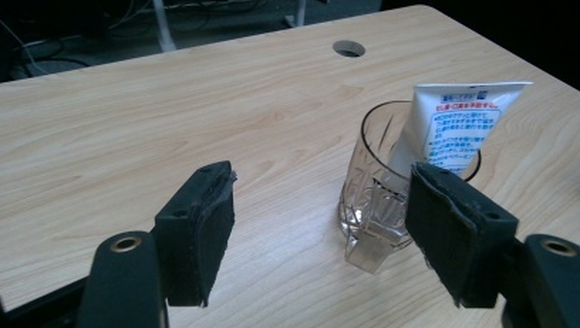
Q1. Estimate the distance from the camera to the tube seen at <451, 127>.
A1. Roughly 16 cm.

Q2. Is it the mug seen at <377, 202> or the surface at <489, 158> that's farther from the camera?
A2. The surface at <489, 158> is deeper.

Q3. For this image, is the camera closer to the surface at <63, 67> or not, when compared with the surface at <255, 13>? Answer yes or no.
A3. yes

